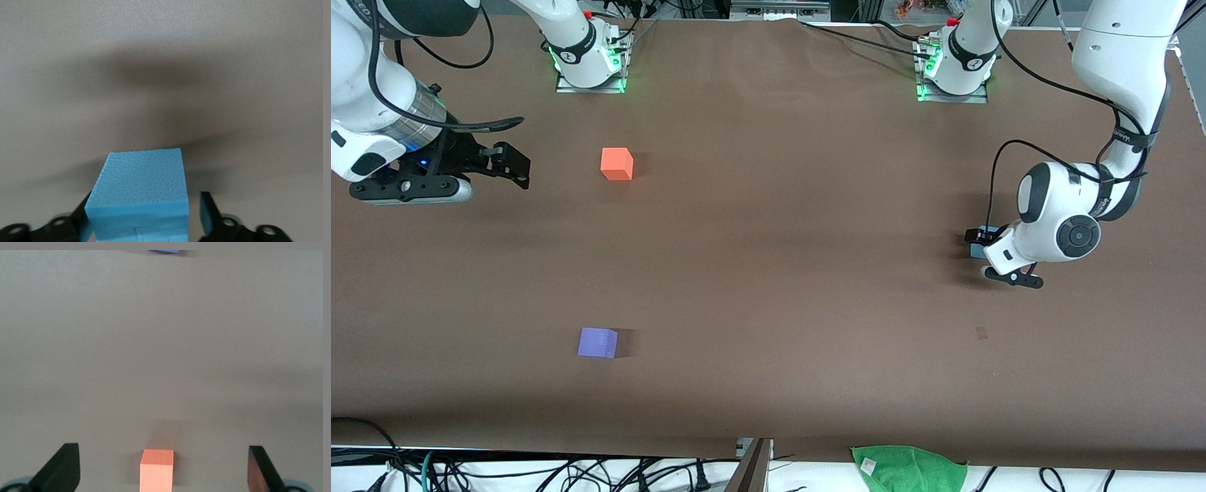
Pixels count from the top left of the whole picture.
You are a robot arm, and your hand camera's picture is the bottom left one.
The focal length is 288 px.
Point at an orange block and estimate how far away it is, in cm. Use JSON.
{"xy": [156, 472], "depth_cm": 53.3}
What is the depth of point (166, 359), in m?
0.553
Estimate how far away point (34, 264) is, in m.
0.525
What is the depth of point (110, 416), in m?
0.570
